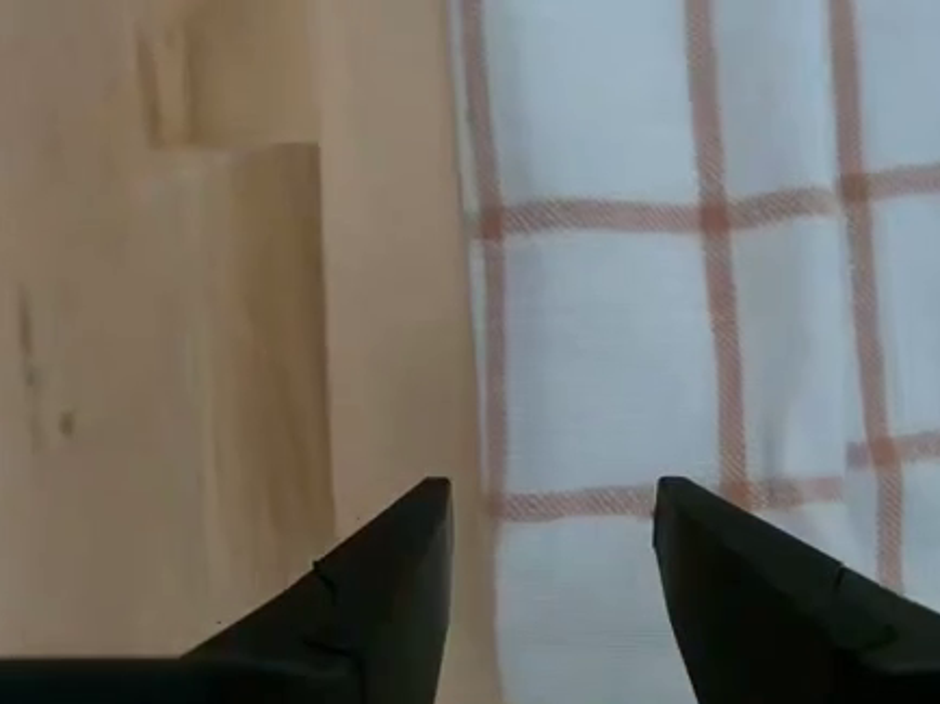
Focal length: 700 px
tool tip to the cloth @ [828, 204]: 12 centimeters.
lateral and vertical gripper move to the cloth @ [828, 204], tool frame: Right 7 centimeters and up 4 centimeters.
